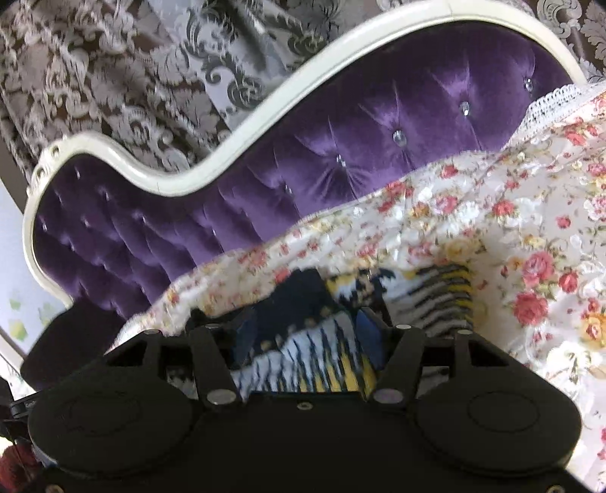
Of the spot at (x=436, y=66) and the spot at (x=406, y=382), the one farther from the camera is the spot at (x=436, y=66).
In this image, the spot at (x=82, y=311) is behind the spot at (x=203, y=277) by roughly 0.10 m.
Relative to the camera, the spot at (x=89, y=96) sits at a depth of 0.38 m.
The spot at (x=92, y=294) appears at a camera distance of 0.57 m.
